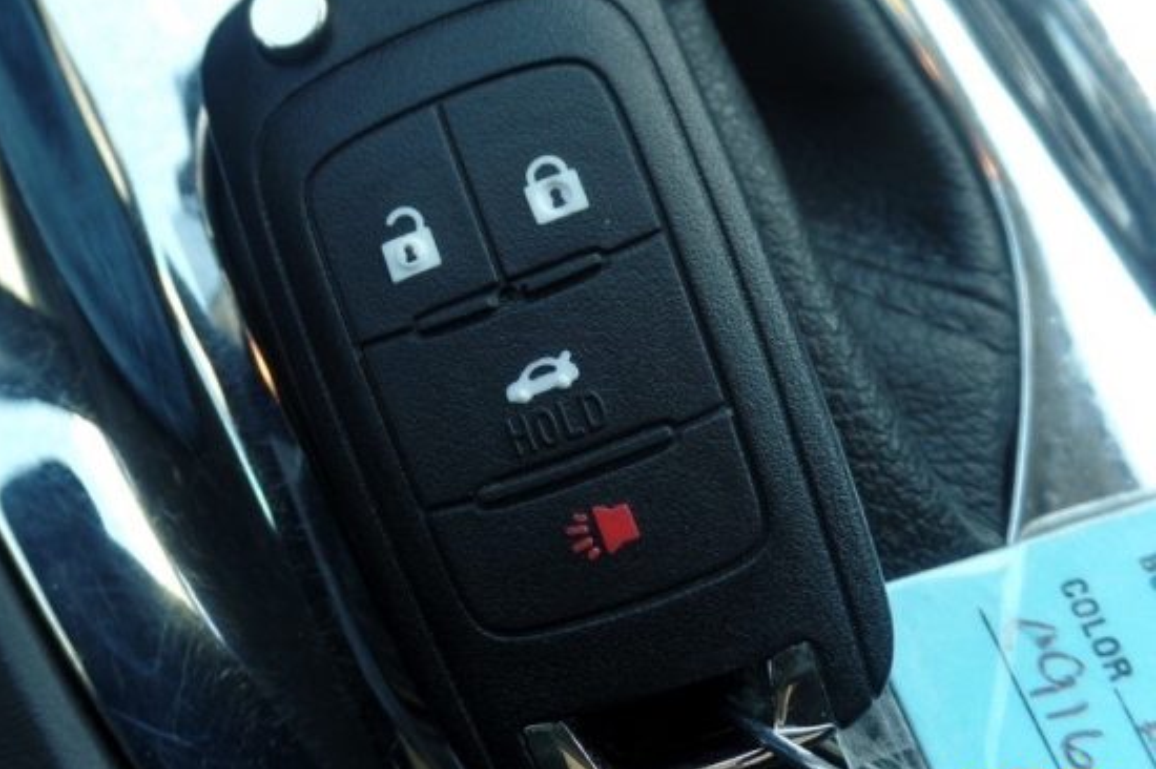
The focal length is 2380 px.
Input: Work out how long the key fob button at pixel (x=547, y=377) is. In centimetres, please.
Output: approx. 2.4 cm
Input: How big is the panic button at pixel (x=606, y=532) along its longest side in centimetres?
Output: approx. 2.3 cm
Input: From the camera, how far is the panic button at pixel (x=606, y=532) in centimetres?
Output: approx. 17.7 cm
